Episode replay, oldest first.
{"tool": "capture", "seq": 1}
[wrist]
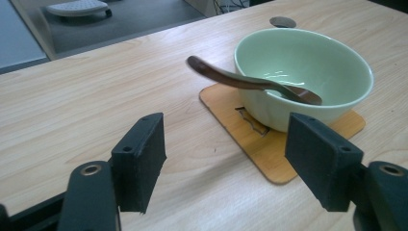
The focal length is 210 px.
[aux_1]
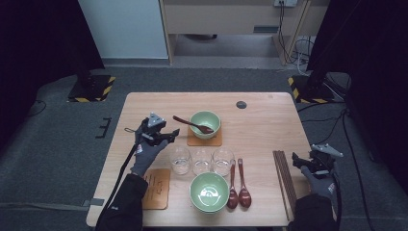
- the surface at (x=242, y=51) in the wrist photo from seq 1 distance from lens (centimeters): 21.2
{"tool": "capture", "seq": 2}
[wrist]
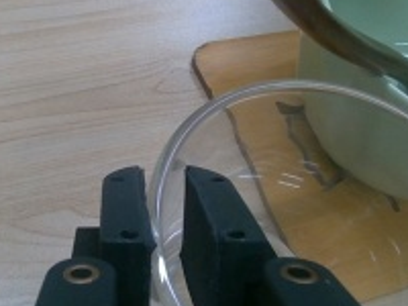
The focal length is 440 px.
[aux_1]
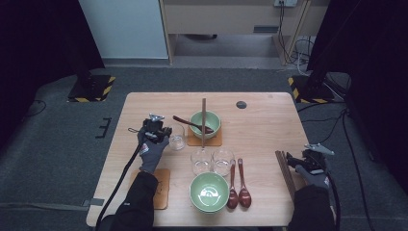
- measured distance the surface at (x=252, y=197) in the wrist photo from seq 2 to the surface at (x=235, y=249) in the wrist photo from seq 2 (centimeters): 11.2
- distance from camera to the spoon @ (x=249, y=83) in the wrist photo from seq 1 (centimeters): 14.0
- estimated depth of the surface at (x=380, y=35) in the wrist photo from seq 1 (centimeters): 36.1
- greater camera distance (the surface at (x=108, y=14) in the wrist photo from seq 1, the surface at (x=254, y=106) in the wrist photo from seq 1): surface at (x=108, y=14) in the wrist photo from seq 1
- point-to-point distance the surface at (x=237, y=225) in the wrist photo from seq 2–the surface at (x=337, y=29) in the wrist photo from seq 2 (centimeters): 5.0
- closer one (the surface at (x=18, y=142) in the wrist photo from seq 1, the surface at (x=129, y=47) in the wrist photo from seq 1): surface at (x=18, y=142) in the wrist photo from seq 1
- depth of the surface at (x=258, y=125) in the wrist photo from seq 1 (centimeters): 22.1
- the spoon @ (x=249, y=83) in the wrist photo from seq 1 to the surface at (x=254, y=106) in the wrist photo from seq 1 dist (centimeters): 5.0
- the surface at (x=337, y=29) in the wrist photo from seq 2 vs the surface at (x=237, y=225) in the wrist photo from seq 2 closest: surface at (x=237, y=225) in the wrist photo from seq 2
